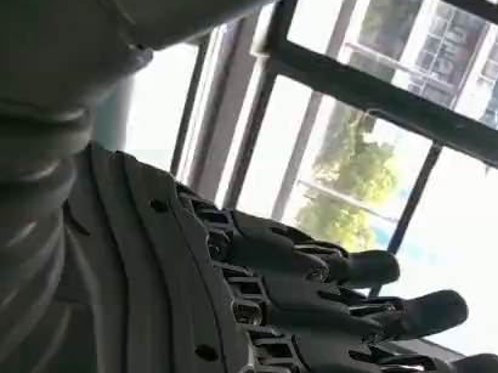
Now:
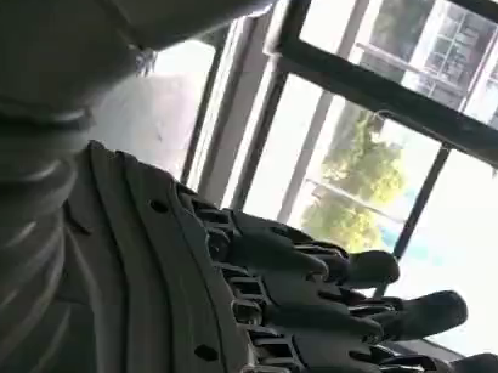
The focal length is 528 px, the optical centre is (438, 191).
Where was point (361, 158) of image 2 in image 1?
[353, 158]
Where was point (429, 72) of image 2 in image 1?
[419, 70]
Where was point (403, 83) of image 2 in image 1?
[394, 82]
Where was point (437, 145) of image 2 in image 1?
[429, 143]
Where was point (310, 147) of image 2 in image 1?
[301, 148]
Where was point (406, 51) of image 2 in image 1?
[396, 50]
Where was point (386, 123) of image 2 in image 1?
[378, 122]
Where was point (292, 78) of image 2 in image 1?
[280, 79]
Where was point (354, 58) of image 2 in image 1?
[343, 58]
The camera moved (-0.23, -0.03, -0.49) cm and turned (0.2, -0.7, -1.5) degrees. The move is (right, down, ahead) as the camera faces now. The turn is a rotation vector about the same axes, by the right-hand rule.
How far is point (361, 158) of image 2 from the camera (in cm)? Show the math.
Match in image 1: (353, 158)
Lens distortion: small
Without the rotation = (353, 158) rotated by (-0.2, 0.7, 1.5) degrees = (360, 158)
Disparity in x = 360 - 361 = -1 px, too small to triangulate
Depth ~ 327.9 cm
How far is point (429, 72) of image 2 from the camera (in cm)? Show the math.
Match in image 1: (419, 70)
Lens distortion: small
Without the rotation = (419, 70) rotated by (-0.2, 0.7, 1.5) degrees = (429, 72)
Disparity in x = 429 - 429 = 0 px, too small to triangulate
Depth ~ 311.3 cm
